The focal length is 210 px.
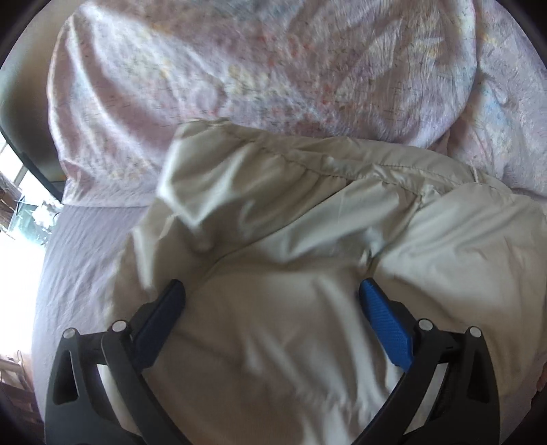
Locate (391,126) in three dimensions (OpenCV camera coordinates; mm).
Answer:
(100, -82, 142)

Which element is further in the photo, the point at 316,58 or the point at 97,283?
the point at 97,283

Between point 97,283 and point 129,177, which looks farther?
point 129,177

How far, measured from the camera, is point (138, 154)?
182 mm

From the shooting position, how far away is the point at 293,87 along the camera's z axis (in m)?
0.12

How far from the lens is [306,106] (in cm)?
13.5

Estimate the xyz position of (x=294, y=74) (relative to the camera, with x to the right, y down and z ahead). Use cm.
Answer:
(1.5, -10.3, 11.7)

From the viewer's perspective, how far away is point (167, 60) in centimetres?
11.1

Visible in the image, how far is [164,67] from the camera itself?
0.383 feet

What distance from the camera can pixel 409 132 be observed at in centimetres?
14.3

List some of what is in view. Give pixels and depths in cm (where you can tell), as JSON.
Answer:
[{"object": "beige puffy jacket", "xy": [308, 205]}, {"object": "pink floral duvet", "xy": [256, 68], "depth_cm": 11.6}]

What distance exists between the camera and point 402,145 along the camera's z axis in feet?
0.46

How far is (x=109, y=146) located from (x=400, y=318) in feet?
0.97

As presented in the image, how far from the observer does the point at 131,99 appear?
0.463 ft

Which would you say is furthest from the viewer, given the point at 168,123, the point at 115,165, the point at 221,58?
the point at 115,165

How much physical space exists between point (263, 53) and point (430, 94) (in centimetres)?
14.7

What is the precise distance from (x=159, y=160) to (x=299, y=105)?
14.6 cm

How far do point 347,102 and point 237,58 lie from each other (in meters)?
0.09
